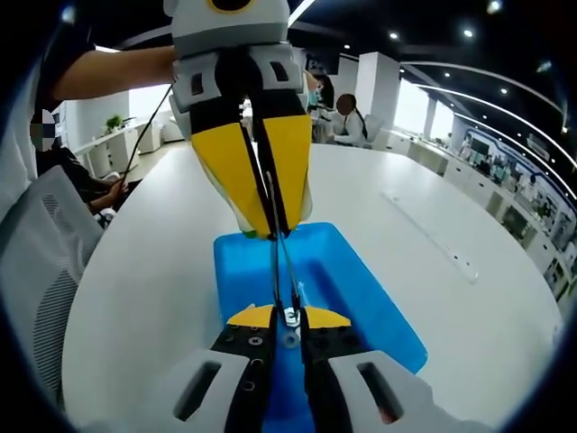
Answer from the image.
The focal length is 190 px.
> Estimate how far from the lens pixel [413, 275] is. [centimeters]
21.2
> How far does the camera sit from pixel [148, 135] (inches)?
107.3
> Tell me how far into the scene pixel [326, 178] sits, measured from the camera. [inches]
17.6
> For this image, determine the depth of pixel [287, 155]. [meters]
0.069
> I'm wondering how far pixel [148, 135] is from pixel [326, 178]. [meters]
4.036
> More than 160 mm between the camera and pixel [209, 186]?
yes
